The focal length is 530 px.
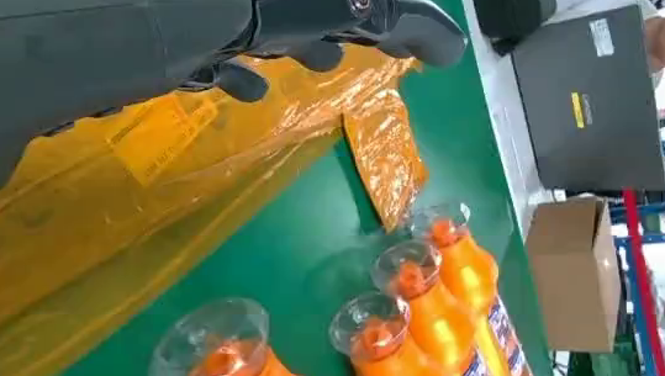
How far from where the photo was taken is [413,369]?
0.37m

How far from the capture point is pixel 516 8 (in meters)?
0.84

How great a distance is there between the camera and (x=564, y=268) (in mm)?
856

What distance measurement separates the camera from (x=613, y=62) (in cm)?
89.3

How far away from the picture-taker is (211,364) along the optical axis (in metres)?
0.24

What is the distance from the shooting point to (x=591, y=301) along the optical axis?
0.85 metres

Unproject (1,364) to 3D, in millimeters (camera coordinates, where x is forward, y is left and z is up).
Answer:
(199, 125, -67)

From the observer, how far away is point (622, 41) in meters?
0.87

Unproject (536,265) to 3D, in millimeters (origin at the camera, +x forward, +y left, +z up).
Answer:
(884, -346, -132)

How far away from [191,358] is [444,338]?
0.23m

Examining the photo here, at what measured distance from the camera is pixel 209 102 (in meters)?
0.30

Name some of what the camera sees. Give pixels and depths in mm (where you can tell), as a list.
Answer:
- sheet (177,147)
- bottle caps (212,350): 245 mm
